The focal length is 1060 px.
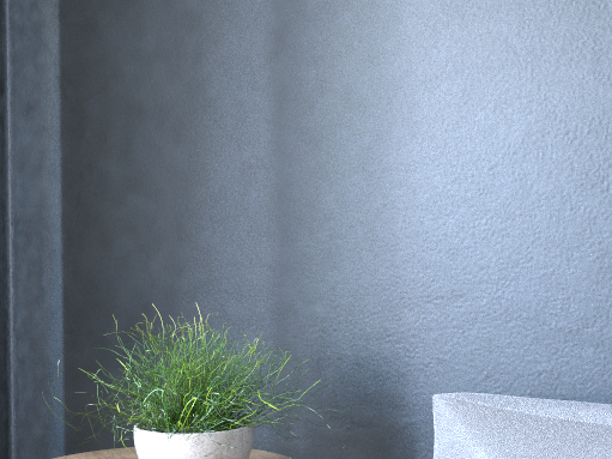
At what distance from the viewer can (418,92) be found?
7.48ft

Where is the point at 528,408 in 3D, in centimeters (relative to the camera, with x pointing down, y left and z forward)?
(32, -39, 185)

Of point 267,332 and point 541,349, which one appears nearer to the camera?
point 541,349

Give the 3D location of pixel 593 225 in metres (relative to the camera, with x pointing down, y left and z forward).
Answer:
(-0.01, -0.57, 2.07)

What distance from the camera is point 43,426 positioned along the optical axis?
287cm

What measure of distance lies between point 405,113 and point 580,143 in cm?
40

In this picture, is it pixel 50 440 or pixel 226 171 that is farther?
pixel 50 440

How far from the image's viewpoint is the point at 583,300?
208 centimetres

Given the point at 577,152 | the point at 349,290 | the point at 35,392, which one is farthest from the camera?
the point at 35,392

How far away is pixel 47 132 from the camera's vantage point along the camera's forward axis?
2863mm

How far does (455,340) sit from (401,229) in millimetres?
269

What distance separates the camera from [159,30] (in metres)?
2.66

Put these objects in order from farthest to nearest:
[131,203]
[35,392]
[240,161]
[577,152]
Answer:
[35,392], [131,203], [240,161], [577,152]

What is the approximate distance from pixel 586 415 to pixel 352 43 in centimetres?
100

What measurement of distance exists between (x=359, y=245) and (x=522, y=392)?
1.60 feet

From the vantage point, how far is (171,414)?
2.06m

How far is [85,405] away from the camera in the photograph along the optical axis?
2786mm

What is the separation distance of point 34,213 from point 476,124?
1286 millimetres

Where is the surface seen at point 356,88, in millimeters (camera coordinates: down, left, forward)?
(-312, -112, 2362)

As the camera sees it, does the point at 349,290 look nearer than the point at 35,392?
Yes

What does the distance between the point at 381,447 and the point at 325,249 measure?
1.50ft

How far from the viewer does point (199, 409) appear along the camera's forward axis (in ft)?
6.69

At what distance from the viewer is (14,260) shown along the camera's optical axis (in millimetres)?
2925
